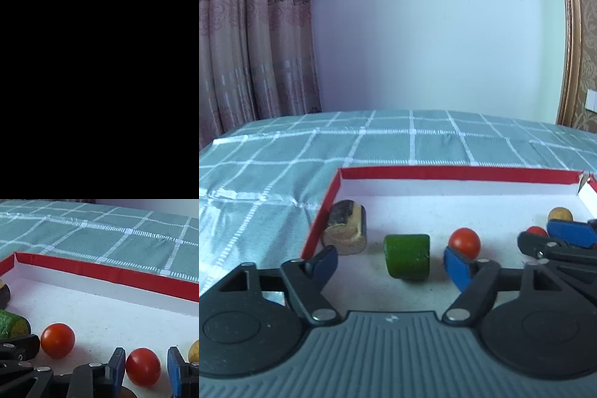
**Question:** At what distance from the camera does the tomato at pixel 143,366 appear?
A: 13 centimeters
B: 28 centimeters
C: 19 centimeters
D: 42 centimeters
**Answer:** A

**Question:** How far is point 139,285 from me, looking through this camera?
A: 23 centimeters
B: 12 centimeters
C: 3 centimeters
D: 6 centimeters
**Answer:** A

**Question:** Tell me the distance from the viewpoint to point 100,344.
A: 8 centimeters
B: 20 centimeters
C: 31 centimeters
D: 12 centimeters
**Answer:** B

**Question:** Tell me if point 56,333 is nearer to the camera than 25 centimeters.
A: No
B: Yes
**Answer:** B

**Question:** Which has the larger depth value, point 190,274 or point 56,302?
A: point 190,274
B: point 56,302
**Answer:** A

**Question:** Camera-to-point 107,294 range?
A: 24 centimeters
B: 15 centimeters
**Answer:** A

**Question:** What's the as-the-crow-flies distance from the tomato at pixel 143,366 to point 107,294?
A: 24 centimeters
B: 7 centimeters
C: 13 centimeters
**Answer:** C

